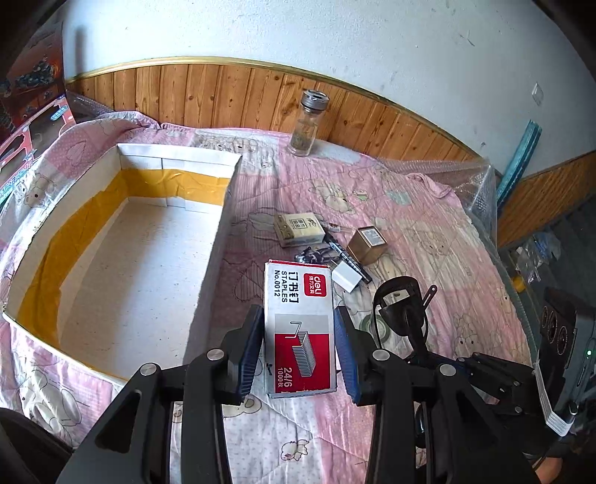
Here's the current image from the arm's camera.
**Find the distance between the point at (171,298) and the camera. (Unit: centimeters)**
26.5 centimeters from the camera.

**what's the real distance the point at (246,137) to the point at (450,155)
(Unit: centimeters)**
Estimated: 75.1 centimeters.

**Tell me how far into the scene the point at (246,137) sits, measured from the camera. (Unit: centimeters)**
59.7 centimeters or so.

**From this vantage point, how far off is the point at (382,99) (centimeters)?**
Depth: 55.0 centimeters.

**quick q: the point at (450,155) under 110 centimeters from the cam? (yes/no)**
Yes.

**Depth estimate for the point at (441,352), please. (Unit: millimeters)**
Somewhere near 315 millimeters.

